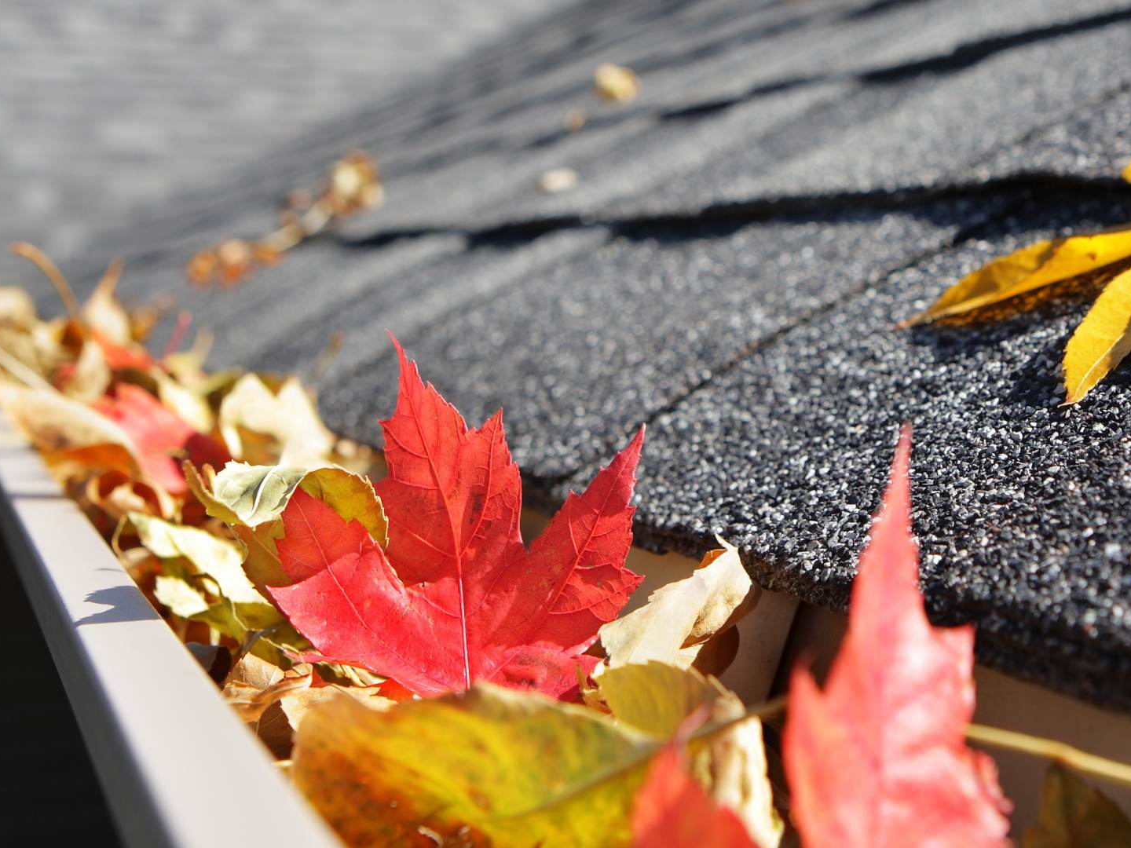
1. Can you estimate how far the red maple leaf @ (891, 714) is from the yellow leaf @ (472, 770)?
2.8 inches.
